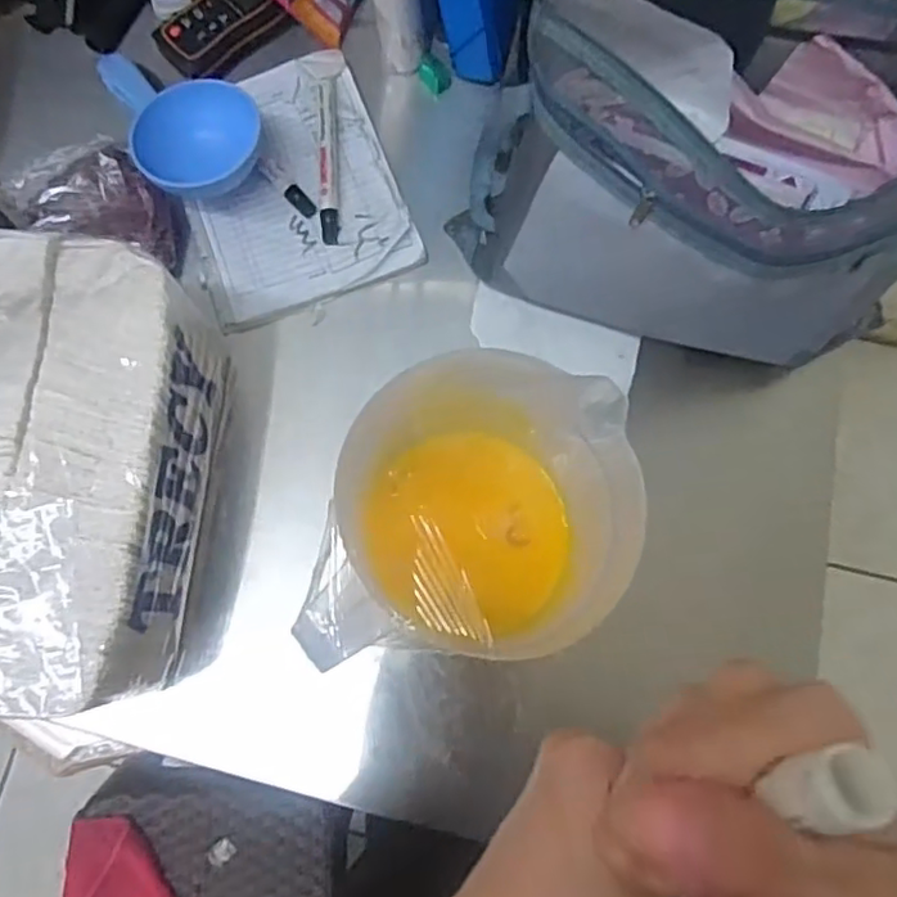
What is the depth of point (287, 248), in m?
0.597
